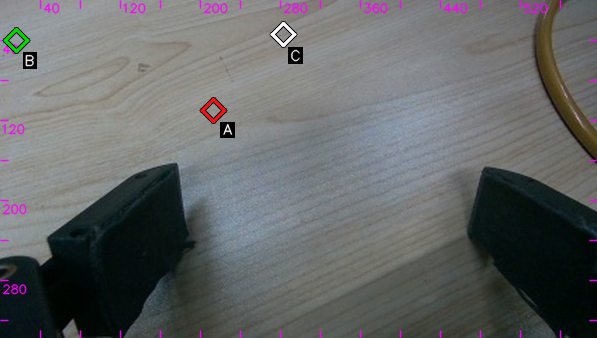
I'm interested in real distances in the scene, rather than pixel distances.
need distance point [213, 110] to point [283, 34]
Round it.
About 6 cm apart.
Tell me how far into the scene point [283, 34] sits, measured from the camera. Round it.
About 17 cm from the camera.
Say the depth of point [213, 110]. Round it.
Close to 15 cm.
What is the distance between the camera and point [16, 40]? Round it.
The camera is 16 cm from point [16, 40].
